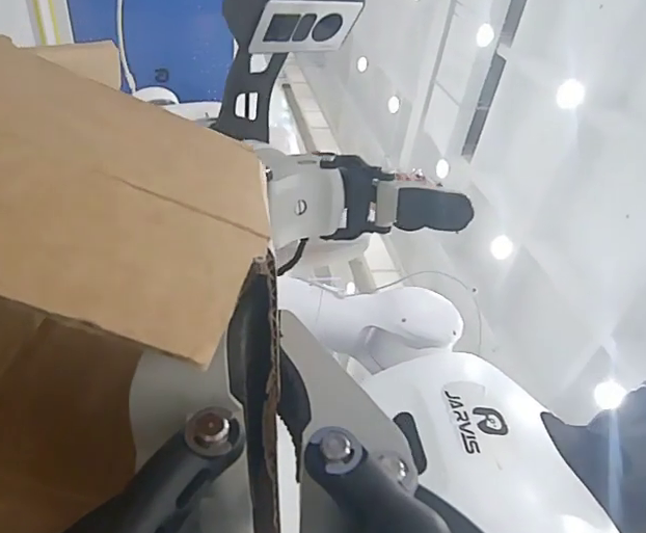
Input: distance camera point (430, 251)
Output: Approximately 5.76 meters.
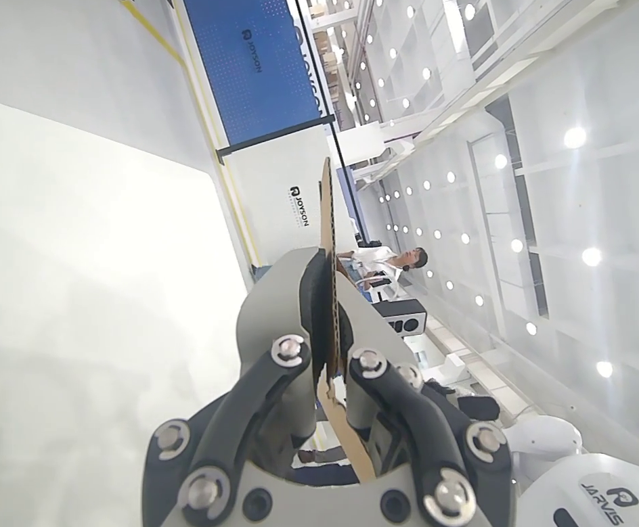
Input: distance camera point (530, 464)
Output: Approximately 0.54 meters.
